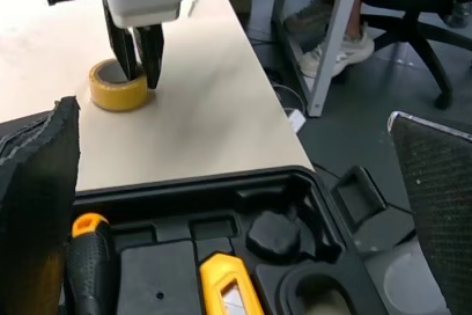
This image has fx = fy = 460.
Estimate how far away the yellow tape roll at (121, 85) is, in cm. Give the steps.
True size ~ 4.5 cm
Edges: (90, 85), (146, 85)
Size in the image = 146 - 90 = 56 px
Distance = focal length * true size / size in the image = 460 * 4.5 / 56 = 37.0 cm
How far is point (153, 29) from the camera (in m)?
0.349
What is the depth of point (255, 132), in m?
0.356
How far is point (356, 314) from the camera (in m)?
0.225
